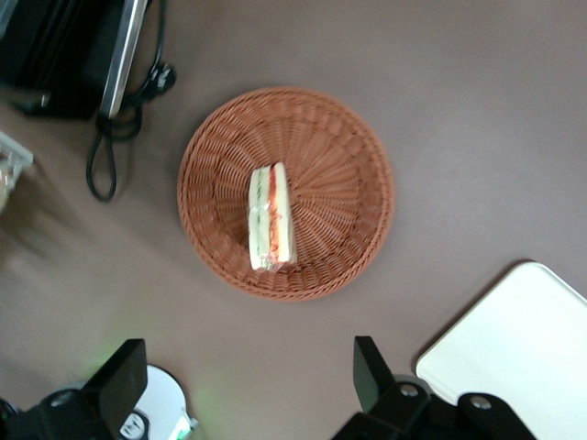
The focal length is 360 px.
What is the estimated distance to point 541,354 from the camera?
22.20 inches

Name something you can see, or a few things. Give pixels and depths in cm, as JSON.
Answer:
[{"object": "basket", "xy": [339, 183], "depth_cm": 51.3}, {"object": "tray", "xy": [513, 357], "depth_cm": 56.9}, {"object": "sandwich", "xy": [271, 217], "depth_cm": 45.7}]

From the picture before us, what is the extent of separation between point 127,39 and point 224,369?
1.694 ft

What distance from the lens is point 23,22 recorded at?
0.38 meters

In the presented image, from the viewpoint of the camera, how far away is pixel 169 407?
61.0 cm

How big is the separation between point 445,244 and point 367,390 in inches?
18.14

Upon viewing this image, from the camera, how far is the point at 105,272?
0.59m

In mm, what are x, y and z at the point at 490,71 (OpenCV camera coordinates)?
(262, -207, 477)

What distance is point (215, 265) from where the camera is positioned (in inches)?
20.33

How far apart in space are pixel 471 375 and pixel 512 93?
1.440 feet

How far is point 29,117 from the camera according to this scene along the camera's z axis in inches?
21.08

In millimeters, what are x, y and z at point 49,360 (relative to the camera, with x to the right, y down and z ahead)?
(-444, 245, 636)

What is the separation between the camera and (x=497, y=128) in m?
0.49

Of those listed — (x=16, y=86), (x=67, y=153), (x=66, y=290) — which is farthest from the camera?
(x=66, y=290)

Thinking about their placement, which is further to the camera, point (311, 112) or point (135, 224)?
point (135, 224)

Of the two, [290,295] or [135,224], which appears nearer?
[290,295]

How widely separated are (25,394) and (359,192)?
0.71 meters

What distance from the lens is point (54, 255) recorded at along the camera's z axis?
23.09 inches
